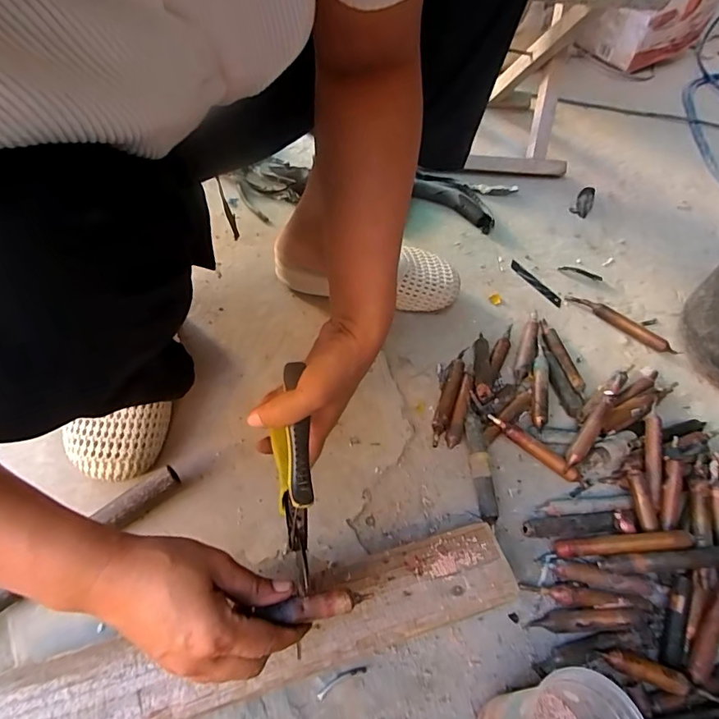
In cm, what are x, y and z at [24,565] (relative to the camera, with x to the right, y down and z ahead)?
(-19.7, 12.2, 27.3)

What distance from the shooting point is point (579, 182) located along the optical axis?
32.63 inches

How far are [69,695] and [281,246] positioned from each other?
48.9 centimetres

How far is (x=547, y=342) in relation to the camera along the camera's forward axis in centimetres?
63.0

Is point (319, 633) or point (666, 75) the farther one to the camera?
point (666, 75)

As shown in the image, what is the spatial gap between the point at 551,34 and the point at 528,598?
793mm

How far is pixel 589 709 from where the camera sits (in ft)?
1.125

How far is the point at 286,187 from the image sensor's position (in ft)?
2.417

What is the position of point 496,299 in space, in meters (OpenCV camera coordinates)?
(0.197, -0.086, 0.669)

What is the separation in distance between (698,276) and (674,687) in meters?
0.604

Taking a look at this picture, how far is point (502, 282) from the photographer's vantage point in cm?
69.4

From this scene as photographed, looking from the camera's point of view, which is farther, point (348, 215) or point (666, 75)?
point (666, 75)

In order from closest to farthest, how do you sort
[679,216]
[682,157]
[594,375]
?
[594,375], [679,216], [682,157]

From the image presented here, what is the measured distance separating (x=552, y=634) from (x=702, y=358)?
0.404 metres

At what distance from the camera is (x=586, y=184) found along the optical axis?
32.81 inches

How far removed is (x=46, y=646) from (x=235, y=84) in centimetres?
47.9

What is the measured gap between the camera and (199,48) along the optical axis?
0.206 meters

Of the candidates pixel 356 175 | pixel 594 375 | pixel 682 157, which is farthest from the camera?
pixel 682 157

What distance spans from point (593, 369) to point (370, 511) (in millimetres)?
357

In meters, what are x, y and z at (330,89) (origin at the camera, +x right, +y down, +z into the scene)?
(-0.021, -0.195, 0.336)

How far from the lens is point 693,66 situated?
3.573 feet

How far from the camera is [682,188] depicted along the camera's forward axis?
857 millimetres

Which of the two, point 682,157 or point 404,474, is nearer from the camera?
point 404,474
